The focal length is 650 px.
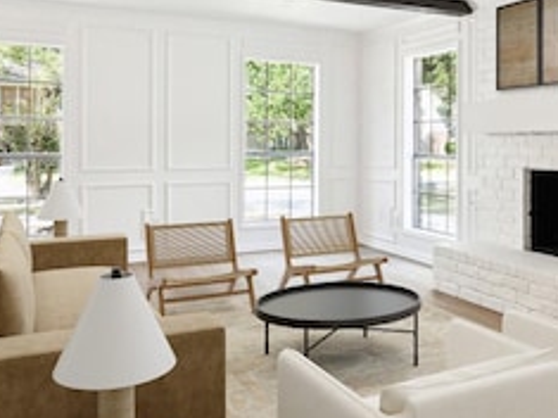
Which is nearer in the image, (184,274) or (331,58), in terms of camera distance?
(184,274)

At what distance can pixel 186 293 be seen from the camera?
5553 mm

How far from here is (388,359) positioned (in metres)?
3.94

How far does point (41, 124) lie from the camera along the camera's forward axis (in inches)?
265

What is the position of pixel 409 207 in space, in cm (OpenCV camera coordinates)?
(153, -3, 733)

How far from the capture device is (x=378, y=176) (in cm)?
779

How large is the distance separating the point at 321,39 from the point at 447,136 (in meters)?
2.09

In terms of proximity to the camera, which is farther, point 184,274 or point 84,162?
point 84,162

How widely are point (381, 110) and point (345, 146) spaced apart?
2.32 ft

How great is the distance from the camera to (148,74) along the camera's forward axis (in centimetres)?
702

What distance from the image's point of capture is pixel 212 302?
526 cm

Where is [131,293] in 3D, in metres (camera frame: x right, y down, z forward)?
(-0.39, 0.22, 1.84)

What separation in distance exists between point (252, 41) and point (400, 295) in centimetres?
434

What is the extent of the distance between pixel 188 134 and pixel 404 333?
3.82 metres

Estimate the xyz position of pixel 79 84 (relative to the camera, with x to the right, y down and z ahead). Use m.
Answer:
(-1.99, -1.30, 6.75)

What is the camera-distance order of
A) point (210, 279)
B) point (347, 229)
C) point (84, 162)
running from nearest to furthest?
point (210, 279) < point (347, 229) < point (84, 162)

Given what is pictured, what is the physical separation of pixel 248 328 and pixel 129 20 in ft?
12.7

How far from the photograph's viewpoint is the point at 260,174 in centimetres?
777

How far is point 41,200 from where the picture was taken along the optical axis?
683 cm

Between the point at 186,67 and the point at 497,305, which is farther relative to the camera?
the point at 186,67

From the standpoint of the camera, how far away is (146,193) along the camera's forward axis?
282 inches

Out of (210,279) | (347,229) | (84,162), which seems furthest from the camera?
(84,162)

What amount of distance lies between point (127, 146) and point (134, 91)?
0.58 metres
